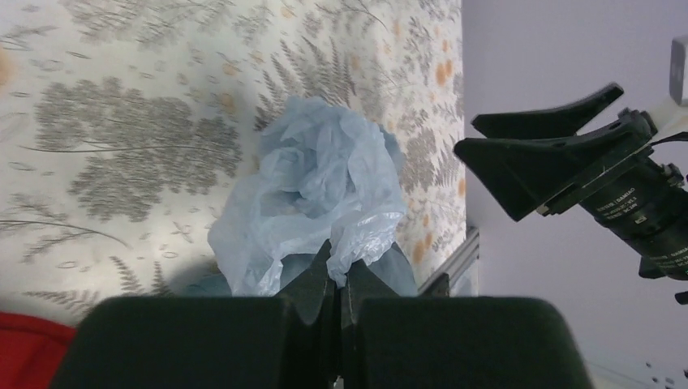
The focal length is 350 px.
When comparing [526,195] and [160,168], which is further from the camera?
[526,195]

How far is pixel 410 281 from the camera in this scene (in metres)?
0.427

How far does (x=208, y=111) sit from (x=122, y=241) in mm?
108

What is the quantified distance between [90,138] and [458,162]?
2.018 ft

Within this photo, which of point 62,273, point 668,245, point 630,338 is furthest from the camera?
point 630,338

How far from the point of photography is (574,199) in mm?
262

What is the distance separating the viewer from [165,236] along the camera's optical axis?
0.795 feet

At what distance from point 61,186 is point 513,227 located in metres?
0.799

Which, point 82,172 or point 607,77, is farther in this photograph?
point 607,77

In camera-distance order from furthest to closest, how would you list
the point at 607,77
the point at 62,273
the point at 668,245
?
the point at 607,77
the point at 668,245
the point at 62,273

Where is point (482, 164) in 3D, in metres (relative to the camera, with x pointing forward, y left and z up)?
(0.284, -0.112, 0.028)

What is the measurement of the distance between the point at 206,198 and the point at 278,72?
13.2 centimetres

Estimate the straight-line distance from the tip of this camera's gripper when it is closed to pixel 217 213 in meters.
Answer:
0.159

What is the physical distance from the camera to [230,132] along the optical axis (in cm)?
27.8

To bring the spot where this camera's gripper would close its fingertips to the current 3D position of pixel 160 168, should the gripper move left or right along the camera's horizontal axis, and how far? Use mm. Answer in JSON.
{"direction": "left", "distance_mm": 124}

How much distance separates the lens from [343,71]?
0.386m

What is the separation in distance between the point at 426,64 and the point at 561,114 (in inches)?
10.79

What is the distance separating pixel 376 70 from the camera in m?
0.437

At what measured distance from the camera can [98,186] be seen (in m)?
0.208

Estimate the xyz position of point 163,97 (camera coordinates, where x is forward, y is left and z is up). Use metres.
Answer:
(0.234, 0.123, 0.068)

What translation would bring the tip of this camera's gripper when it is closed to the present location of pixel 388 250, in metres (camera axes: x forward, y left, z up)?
(0.251, -0.051, -0.042)

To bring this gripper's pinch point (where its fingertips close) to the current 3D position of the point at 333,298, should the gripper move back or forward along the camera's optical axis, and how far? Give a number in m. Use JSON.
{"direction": "back", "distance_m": 0.063}

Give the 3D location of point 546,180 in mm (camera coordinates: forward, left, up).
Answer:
(260, -151, 14)

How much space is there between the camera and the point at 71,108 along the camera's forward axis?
0.639 ft

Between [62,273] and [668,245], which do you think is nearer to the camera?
[62,273]

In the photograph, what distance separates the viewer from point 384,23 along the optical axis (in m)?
0.442
